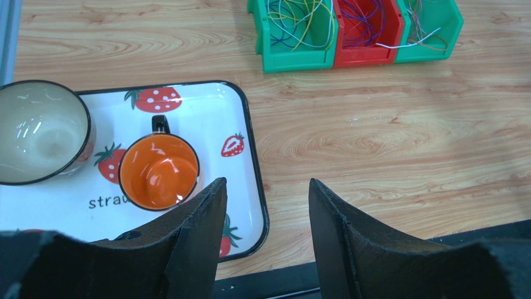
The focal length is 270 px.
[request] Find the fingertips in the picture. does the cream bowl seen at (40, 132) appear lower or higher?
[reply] higher
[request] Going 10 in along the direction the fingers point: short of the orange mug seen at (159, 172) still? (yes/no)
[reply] no
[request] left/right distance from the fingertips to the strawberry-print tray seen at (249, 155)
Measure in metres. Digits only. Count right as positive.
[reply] -0.031
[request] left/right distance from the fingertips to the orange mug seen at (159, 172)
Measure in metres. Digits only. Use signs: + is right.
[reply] -0.153
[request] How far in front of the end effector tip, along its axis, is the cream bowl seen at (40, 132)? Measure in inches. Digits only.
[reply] 6.4
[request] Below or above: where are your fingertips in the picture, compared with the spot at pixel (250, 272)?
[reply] above
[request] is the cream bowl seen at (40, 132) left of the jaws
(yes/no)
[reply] yes
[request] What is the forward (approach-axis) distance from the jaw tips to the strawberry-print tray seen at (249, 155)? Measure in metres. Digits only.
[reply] 0.174
